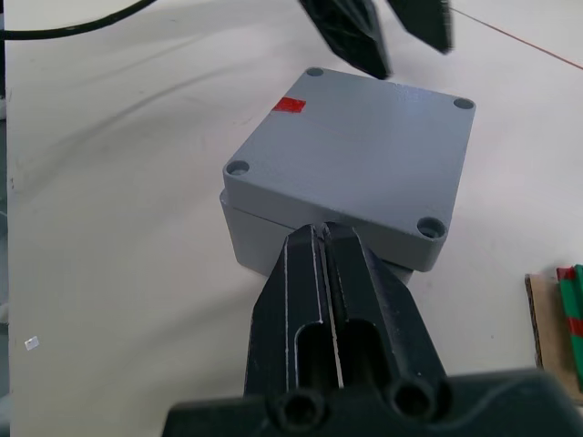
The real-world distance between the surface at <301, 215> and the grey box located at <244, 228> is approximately 0.03 m.
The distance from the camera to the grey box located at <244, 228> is 0.13 m.
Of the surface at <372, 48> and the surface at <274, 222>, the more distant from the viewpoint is the surface at <372, 48>.
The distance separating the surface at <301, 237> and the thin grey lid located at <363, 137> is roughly 0.05 m.
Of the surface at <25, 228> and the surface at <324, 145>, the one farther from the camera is the surface at <25, 228>.
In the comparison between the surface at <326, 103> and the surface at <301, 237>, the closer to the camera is the surface at <301, 237>.
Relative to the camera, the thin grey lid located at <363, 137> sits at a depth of 0.12 m.
